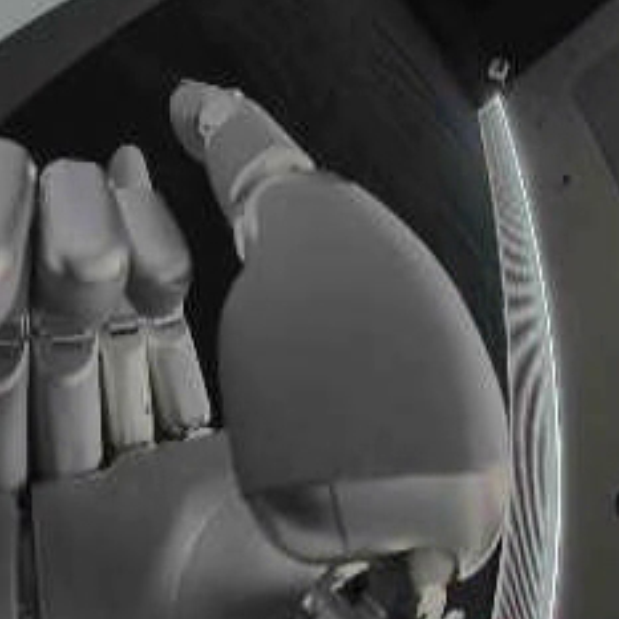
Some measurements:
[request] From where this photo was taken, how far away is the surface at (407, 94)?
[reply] about 1.63m
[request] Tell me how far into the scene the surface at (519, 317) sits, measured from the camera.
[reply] about 1.58m
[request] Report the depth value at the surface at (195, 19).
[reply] about 0.86m
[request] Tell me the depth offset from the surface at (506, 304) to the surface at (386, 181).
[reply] about -0.39m
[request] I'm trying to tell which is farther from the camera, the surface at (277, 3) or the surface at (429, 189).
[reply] the surface at (429, 189)
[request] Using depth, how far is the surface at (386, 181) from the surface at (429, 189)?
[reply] about 0.32m
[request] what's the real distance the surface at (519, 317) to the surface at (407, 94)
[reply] about 0.99m
